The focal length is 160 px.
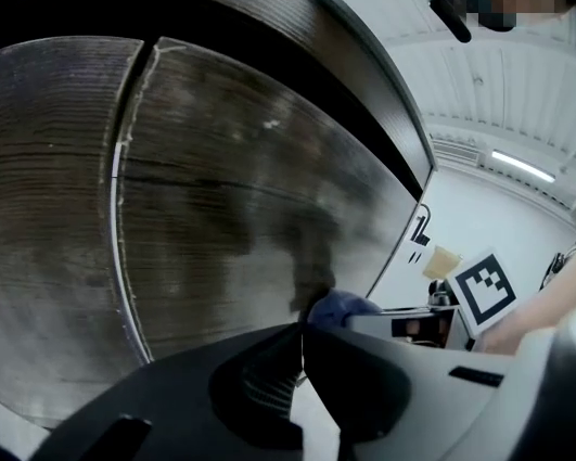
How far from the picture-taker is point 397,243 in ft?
0.903

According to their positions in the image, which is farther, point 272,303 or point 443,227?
point 443,227

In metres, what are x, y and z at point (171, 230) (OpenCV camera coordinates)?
(-0.065, -0.001, 0.083)

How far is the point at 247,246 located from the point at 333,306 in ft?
0.450

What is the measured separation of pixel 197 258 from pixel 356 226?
0.512ft

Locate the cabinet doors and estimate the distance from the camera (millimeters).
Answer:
(240,197), 98 millimeters

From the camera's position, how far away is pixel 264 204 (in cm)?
10.8

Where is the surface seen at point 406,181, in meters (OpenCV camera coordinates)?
(0.175, -0.077, 0.209)

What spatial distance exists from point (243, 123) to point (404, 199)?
242mm

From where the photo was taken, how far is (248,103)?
3.04 inches

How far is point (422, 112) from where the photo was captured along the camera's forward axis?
226.8cm

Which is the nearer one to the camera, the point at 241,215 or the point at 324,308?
the point at 241,215

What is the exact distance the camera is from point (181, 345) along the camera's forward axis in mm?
112

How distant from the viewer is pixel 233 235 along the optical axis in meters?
0.105

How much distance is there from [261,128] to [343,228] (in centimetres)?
11.9

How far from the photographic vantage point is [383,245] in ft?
0.793

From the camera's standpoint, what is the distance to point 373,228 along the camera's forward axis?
198mm

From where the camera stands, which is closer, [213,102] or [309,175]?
[213,102]
